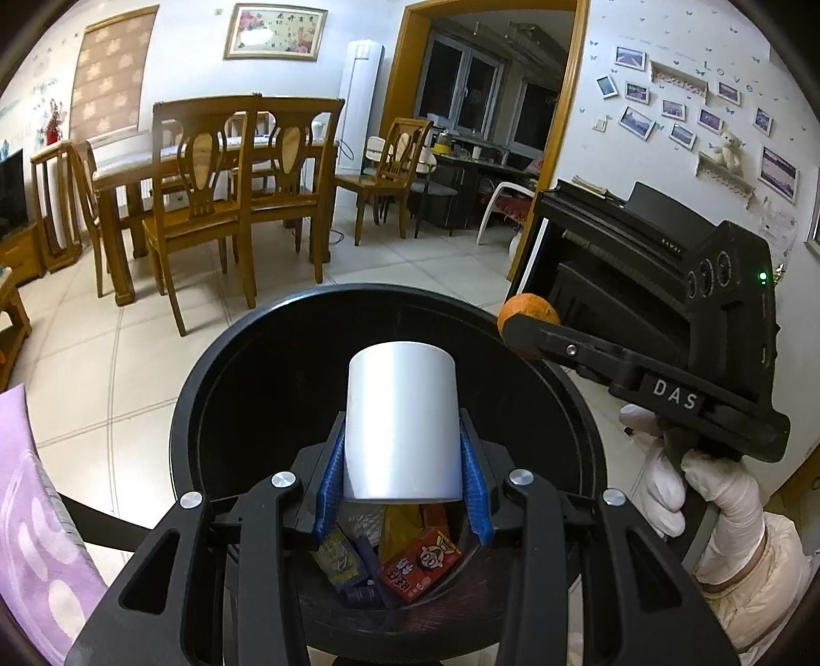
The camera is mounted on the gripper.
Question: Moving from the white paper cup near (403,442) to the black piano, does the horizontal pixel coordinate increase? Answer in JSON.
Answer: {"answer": "yes"}

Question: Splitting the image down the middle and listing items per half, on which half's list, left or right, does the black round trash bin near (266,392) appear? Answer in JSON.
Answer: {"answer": "left"}

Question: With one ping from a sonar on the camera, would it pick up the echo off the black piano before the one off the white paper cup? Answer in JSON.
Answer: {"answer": "no"}

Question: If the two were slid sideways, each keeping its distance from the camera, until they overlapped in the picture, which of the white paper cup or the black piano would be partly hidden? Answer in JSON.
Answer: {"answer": "the black piano"}

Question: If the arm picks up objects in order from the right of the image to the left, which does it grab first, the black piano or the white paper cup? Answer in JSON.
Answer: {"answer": "the black piano"}

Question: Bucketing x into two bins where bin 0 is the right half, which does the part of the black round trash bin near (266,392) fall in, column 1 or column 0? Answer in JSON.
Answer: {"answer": "column 1"}

